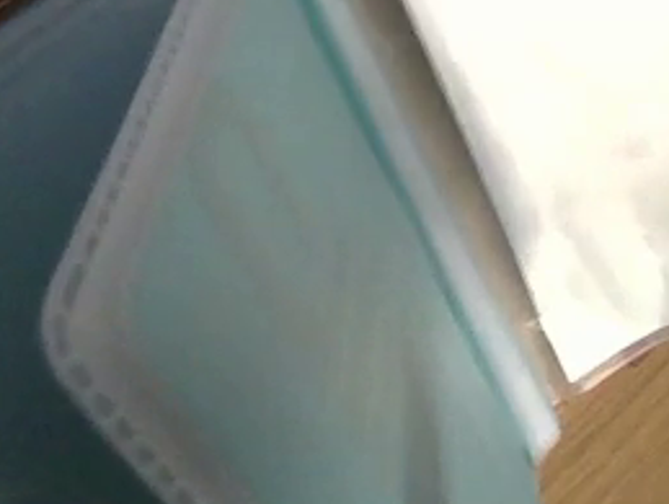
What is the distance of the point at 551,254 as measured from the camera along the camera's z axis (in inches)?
5.08

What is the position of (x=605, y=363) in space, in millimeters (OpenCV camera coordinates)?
(40, 16, 147)

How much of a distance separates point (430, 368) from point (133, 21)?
4.6 cm

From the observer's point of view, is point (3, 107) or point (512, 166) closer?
point (3, 107)

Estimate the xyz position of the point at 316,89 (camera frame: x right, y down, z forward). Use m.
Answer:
(-0.002, -0.015, 0.096)

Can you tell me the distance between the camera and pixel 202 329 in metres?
0.065

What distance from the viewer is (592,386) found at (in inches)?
6.47

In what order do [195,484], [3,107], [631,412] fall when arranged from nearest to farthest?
[195,484] → [3,107] → [631,412]

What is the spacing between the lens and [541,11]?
0.108 meters

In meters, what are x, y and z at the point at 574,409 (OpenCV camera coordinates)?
(0.038, 0.025, 0.162)

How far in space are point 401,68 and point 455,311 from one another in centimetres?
3.1

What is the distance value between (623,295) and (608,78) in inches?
1.36

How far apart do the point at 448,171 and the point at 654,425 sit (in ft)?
0.283

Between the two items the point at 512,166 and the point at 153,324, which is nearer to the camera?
the point at 153,324

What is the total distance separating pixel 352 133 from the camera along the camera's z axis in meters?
0.103

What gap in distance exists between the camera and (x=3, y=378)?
8.5cm

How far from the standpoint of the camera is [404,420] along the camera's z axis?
0.096 meters

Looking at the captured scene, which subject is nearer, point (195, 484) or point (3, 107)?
point (195, 484)

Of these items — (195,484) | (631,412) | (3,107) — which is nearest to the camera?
(195,484)

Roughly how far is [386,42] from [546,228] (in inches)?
1.33

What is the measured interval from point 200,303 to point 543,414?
0.089 m

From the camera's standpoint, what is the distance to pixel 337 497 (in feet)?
0.253

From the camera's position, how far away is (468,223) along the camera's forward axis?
4.88 inches
